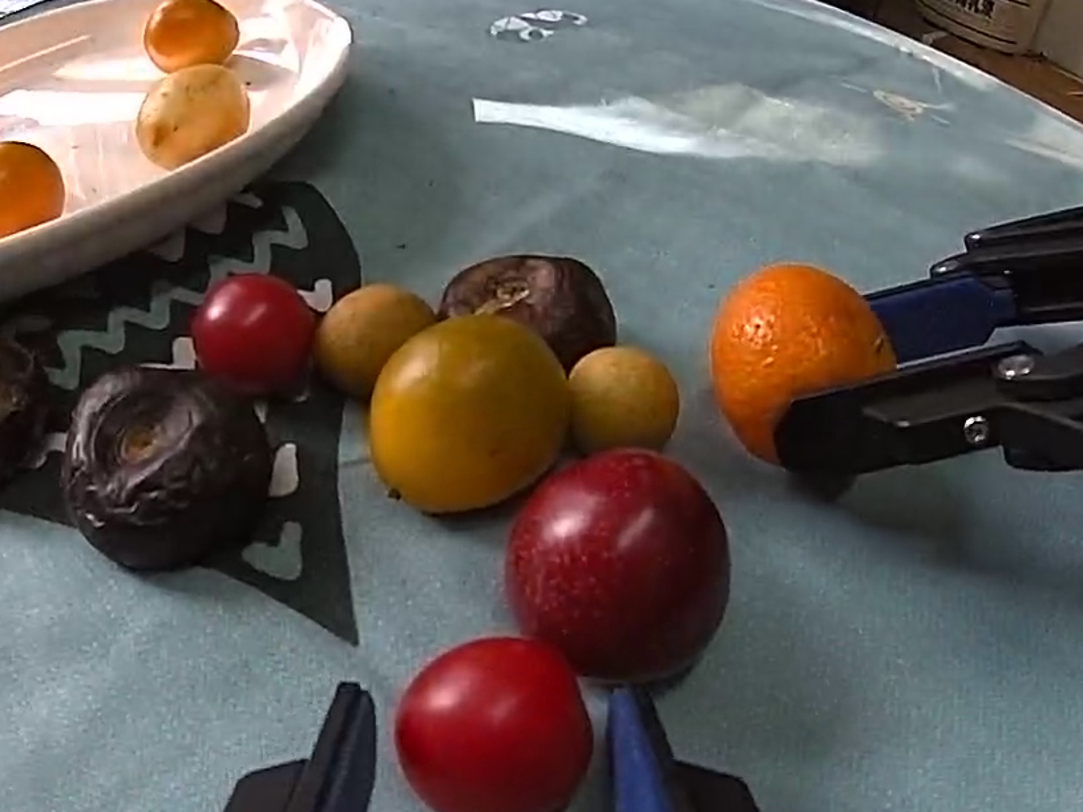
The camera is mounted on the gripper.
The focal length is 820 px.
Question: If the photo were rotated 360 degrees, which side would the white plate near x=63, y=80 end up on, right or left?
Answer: left

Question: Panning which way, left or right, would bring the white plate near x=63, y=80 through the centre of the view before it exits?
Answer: left

